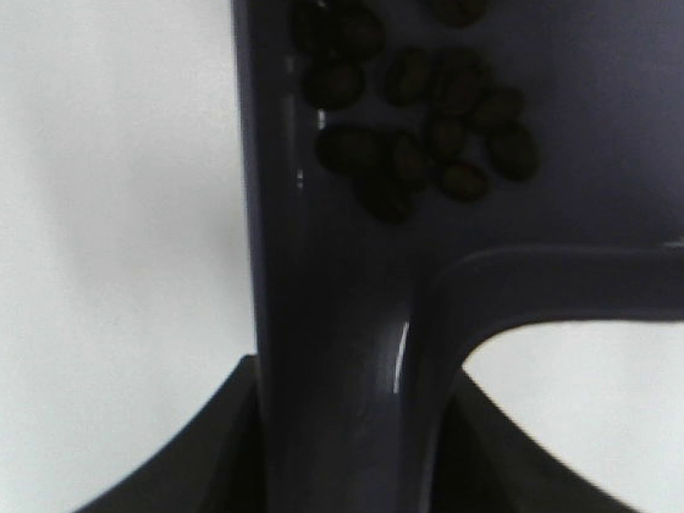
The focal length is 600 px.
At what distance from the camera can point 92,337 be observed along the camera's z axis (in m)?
0.179

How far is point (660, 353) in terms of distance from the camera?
0.610ft

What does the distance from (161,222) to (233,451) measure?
9.5 cm

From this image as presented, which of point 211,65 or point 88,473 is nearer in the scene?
point 211,65

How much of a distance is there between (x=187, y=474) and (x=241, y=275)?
98mm

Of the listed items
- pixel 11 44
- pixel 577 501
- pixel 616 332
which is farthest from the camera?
pixel 616 332

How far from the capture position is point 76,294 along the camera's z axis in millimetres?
174

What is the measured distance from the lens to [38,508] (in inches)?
7.89

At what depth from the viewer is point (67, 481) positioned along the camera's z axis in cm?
19.7

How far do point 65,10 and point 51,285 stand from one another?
74 mm

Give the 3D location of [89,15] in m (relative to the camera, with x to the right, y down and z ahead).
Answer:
(-0.062, -0.059, 0.147)

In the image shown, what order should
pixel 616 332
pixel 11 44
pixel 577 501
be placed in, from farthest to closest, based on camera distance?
pixel 616 332, pixel 11 44, pixel 577 501

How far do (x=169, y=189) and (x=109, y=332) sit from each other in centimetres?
4.8

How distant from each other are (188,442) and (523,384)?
0.423 feet

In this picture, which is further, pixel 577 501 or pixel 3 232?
pixel 3 232

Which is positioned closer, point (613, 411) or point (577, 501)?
point (577, 501)

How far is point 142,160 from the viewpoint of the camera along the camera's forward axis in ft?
0.526

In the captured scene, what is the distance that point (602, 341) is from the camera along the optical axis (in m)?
0.184

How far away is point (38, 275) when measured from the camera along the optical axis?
0.562 feet

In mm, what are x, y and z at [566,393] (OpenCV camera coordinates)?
(70, 43, 190)

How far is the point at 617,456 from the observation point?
7.84 inches

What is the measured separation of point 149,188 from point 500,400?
0.122 m

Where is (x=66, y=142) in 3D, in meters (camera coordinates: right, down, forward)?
(-0.072, -0.030, 0.158)
